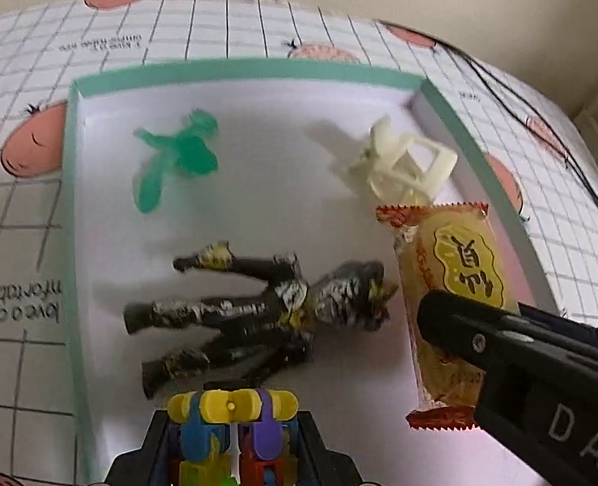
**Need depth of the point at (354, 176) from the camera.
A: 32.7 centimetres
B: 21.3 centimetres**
B

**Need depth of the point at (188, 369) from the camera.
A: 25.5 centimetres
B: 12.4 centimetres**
B

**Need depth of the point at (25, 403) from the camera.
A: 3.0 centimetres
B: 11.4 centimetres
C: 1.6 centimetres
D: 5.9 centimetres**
B

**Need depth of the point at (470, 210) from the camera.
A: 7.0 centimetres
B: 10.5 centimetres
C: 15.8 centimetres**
C

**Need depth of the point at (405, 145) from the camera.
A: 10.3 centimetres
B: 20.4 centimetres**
B

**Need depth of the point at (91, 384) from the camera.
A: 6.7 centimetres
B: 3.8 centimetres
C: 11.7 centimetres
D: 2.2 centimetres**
C

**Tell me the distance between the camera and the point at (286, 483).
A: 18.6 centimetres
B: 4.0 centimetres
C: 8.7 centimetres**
C

